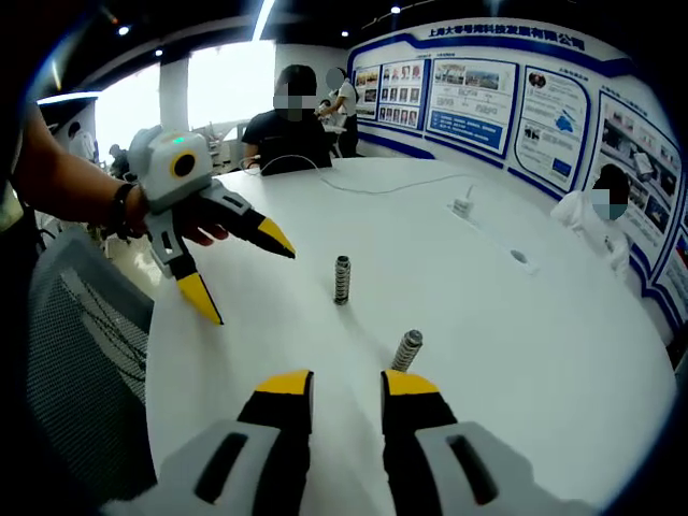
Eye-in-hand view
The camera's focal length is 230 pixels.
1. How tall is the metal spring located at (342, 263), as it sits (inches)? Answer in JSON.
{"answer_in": 2.3}
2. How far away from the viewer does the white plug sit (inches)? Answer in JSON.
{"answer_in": 17.3}
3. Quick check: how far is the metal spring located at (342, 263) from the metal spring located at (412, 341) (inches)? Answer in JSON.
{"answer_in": 3.9}
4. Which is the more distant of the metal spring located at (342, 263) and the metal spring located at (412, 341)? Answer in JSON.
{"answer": "metal spring located at (342, 263)"}
